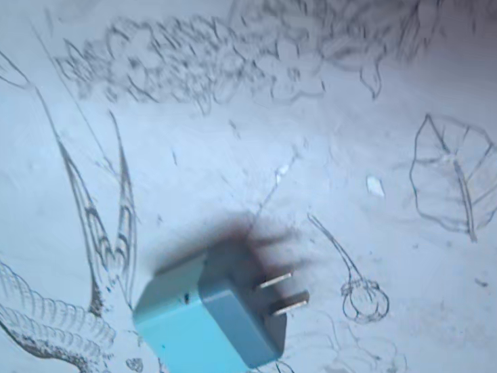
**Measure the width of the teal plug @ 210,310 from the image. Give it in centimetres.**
5.1cm

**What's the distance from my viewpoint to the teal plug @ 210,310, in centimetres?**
16.2cm

